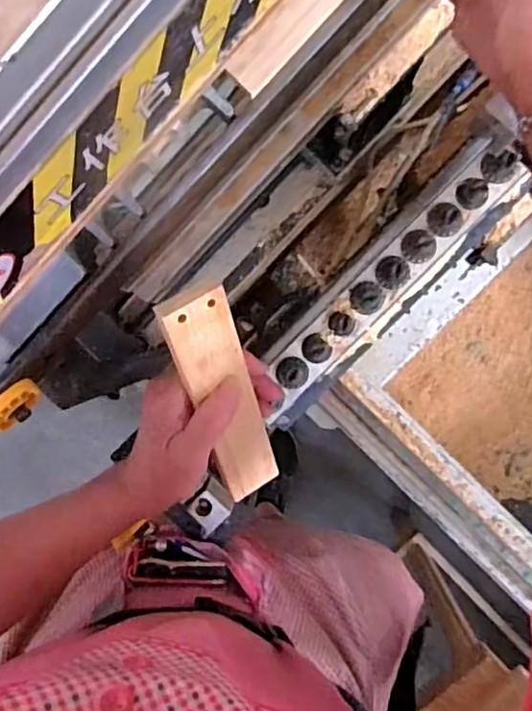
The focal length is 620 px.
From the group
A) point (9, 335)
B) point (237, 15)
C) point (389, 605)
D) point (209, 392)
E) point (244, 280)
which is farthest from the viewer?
point (244, 280)

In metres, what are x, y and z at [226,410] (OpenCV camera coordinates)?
(-0.026, 0.036, 0.397)

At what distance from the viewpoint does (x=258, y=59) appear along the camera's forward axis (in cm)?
43.5

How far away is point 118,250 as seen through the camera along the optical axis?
46.3cm

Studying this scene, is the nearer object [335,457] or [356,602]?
[356,602]

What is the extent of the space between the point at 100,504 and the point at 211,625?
4.43 inches

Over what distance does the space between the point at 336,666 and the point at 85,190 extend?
426 millimetres

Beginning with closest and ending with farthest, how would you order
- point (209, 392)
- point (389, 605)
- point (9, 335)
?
point (209, 392)
point (9, 335)
point (389, 605)

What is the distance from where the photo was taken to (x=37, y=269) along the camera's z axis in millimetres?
379

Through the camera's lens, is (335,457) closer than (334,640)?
No

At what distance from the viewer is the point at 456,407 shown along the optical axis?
53.57 inches

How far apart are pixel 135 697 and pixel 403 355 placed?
3.662 ft

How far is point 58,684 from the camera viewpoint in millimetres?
247

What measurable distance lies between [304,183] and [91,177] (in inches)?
21.88

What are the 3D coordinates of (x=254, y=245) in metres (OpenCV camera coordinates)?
(-0.017, -0.156, 0.884)

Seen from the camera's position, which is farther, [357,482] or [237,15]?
[357,482]

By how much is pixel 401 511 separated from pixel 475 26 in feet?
3.691

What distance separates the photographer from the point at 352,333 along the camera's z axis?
0.572 meters

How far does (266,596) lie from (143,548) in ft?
0.375

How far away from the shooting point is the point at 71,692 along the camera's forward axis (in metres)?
0.246

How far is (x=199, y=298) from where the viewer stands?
1.185 feet

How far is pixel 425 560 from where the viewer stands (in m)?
1.095

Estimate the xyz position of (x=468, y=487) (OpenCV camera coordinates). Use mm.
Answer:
(355, 234, 1107)
